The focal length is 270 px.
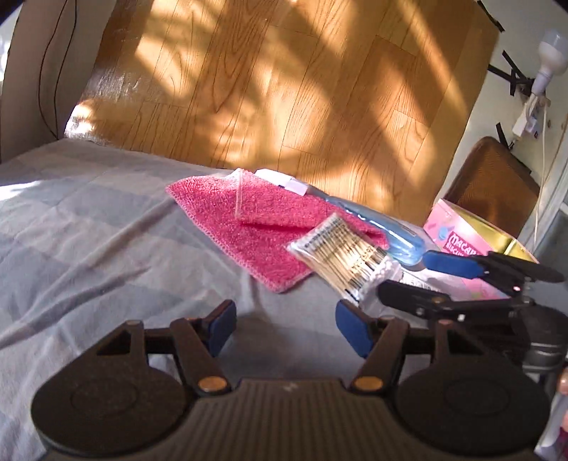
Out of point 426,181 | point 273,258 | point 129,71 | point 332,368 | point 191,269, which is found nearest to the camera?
point 332,368

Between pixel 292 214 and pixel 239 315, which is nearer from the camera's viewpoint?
pixel 239 315

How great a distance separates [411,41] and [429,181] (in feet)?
0.981

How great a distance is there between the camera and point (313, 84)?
395 millimetres

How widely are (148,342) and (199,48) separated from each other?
0.466 m

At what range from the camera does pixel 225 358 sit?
5.45 inches

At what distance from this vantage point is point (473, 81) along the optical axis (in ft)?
1.227

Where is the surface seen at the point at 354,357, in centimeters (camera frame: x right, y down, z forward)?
(4.5, 8.0, 16.9)

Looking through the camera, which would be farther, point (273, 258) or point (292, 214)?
point (292, 214)

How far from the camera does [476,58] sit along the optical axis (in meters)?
0.340

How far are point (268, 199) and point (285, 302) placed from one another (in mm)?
130

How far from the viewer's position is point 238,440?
1.59 inches

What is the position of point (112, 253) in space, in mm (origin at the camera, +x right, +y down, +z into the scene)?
(-134, 8, 167)

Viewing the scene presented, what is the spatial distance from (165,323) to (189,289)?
0.035 m

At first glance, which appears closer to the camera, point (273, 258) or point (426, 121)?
point (273, 258)

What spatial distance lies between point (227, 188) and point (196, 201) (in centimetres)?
4.6

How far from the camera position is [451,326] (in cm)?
8.5

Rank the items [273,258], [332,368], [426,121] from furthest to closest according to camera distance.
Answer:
[426,121] → [273,258] → [332,368]

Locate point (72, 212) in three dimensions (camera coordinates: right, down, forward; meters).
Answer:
(-0.202, -0.028, 0.183)

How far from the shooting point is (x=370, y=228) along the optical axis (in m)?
0.284

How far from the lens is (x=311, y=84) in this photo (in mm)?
396

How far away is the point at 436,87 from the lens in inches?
15.34

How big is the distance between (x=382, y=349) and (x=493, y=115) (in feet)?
2.106
